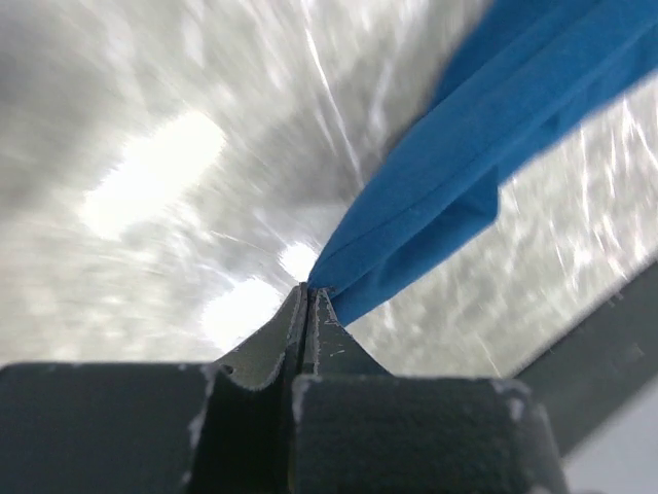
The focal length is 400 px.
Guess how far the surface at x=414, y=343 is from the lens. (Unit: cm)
34.5

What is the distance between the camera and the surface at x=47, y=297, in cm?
27.7

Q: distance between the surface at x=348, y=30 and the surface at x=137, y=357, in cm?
28.3

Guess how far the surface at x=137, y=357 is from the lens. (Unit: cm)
29.9

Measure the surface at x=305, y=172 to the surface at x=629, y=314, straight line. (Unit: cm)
34.2

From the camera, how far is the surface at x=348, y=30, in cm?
28.3

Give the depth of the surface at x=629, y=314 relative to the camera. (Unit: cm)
38.5

